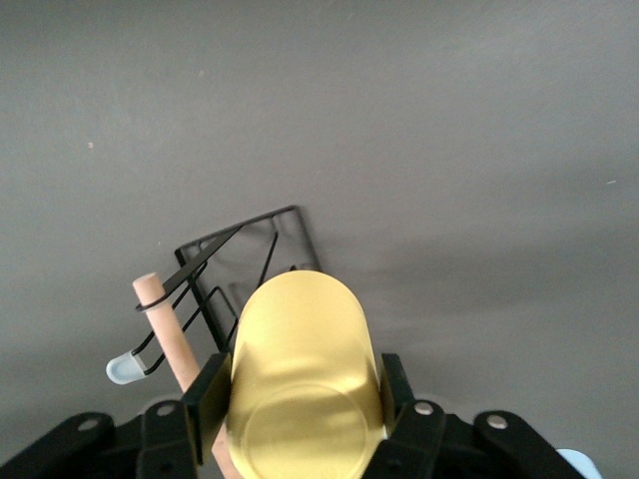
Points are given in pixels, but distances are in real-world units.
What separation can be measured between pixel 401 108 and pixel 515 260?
0.186 metres

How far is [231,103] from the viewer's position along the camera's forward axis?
353mm

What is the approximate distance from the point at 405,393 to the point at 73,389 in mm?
464

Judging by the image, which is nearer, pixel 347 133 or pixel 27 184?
pixel 347 133

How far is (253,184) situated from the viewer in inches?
14.61

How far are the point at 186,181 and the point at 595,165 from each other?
0.384 meters

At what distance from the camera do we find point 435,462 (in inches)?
3.69

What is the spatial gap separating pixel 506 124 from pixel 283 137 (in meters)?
0.203

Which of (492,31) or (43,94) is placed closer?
(492,31)

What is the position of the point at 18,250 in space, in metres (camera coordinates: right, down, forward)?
(-0.318, 0.010, 0.401)

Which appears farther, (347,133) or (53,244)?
(53,244)

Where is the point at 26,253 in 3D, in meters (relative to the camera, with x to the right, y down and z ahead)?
(-0.310, 0.014, 0.402)

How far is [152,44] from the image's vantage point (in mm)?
343

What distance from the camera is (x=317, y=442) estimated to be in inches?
5.28

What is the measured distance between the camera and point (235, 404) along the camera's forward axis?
138 mm

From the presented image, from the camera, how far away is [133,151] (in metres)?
0.368

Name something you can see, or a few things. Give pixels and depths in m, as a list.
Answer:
- yellow cup (300, 378): 0.133 m

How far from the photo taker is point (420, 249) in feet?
1.247
